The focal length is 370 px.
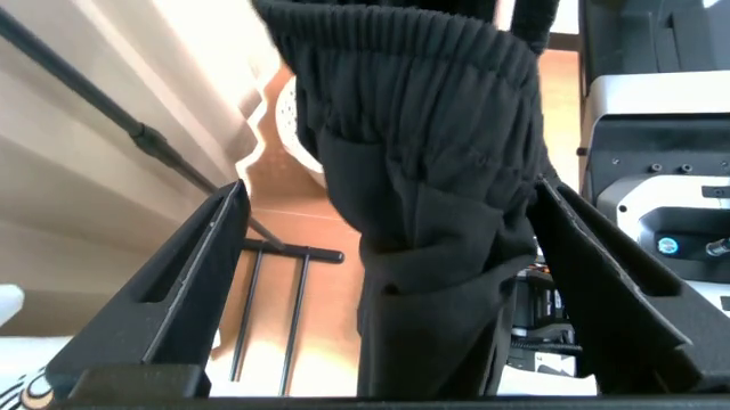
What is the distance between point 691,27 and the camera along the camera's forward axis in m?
0.423

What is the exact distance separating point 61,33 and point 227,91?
1.913 ft

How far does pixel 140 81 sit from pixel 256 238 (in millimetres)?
647

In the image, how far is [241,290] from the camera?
1.228 m

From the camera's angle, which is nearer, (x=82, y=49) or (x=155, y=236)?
(x=82, y=49)

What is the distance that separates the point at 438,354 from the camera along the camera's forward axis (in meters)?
0.143

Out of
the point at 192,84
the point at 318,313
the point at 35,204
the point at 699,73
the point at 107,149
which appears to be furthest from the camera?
the point at 318,313

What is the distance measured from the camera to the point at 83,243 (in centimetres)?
73.6

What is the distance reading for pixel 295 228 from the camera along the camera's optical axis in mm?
1306

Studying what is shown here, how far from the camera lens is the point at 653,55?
0.418 m

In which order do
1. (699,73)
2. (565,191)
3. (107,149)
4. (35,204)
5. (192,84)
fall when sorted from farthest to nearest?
1. (192,84)
2. (107,149)
3. (35,204)
4. (699,73)
5. (565,191)

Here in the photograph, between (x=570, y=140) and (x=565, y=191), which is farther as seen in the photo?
(x=570, y=140)

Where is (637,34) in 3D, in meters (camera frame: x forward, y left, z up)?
(0.430, -0.318, 0.195)

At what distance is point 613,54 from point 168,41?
2.822 ft

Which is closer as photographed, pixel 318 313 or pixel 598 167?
pixel 598 167

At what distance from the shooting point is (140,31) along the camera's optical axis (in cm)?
74.9

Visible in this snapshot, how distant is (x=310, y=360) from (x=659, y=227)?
101.3cm

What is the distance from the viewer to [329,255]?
1.234 meters

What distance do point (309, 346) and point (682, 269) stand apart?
3.320ft

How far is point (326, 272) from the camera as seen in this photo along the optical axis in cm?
122.4

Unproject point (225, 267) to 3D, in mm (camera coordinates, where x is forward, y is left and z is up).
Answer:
(149, 56, -26)

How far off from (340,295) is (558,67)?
3.914 ft

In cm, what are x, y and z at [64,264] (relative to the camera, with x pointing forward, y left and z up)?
(65.1, 53.1, -11.2)
